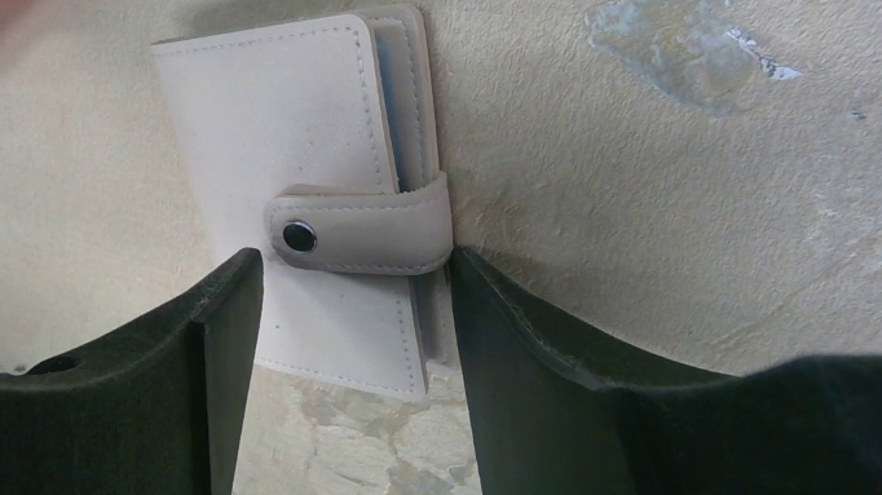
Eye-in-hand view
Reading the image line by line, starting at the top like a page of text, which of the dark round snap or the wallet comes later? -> the dark round snap
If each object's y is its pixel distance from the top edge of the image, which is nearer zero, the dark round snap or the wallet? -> the wallet
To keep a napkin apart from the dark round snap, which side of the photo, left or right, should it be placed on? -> right
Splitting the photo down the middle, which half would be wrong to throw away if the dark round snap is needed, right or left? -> left
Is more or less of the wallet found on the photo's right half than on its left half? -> less
